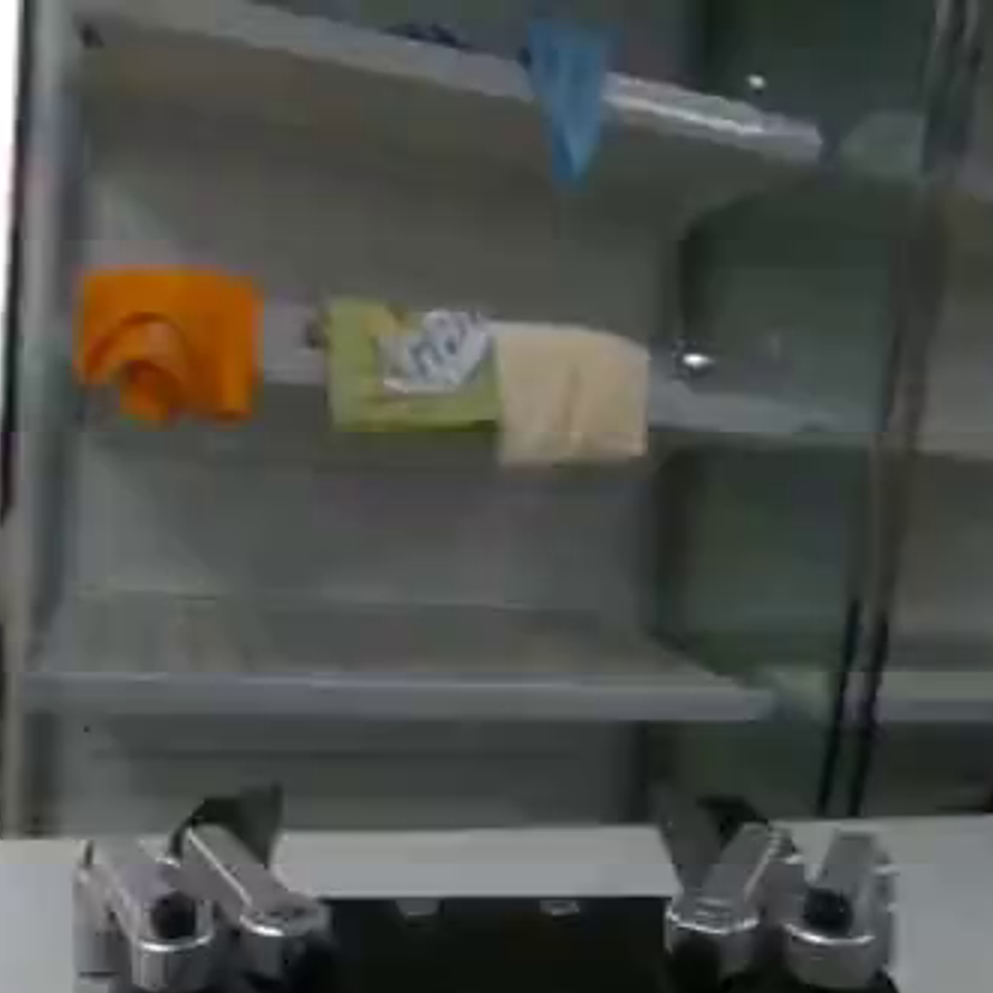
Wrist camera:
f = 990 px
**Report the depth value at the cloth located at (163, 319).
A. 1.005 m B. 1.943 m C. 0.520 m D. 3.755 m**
A. 1.005 m

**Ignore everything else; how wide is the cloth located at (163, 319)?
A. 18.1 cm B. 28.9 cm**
A. 18.1 cm

